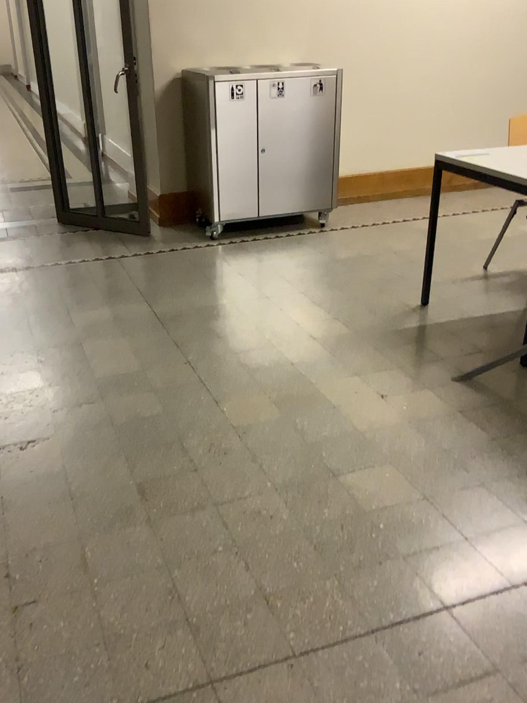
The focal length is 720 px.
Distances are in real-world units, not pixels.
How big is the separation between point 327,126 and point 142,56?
4.24ft

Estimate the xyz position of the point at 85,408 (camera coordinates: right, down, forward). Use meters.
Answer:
(-0.67, 0.22, 2.69)

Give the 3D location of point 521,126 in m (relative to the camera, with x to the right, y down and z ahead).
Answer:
(1.38, -1.20, 3.91)

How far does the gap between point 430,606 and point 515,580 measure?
0.25 m

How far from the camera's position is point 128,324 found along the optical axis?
135 inches

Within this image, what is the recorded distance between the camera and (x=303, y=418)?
2585 mm

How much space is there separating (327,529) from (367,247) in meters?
2.80

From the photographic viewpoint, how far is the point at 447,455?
2.38 meters

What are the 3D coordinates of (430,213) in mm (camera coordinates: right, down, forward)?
(799, -657, 3472)

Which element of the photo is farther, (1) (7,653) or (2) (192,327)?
(2) (192,327)

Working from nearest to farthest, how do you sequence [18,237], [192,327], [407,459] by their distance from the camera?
[407,459] < [192,327] < [18,237]

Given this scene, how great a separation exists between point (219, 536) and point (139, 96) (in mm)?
3673

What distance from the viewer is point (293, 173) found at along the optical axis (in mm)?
4783

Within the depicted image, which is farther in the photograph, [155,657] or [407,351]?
[407,351]

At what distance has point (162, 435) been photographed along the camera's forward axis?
8.22ft

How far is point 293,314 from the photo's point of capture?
3494 millimetres

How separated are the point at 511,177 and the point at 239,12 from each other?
9.24 feet

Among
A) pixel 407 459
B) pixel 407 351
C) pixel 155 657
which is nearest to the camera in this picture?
pixel 155 657

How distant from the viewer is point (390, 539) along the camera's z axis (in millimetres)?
1994

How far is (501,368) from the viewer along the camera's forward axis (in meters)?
2.95

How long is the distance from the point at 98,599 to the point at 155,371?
1.29 meters

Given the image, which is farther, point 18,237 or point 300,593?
point 18,237

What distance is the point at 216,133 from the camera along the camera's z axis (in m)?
4.42
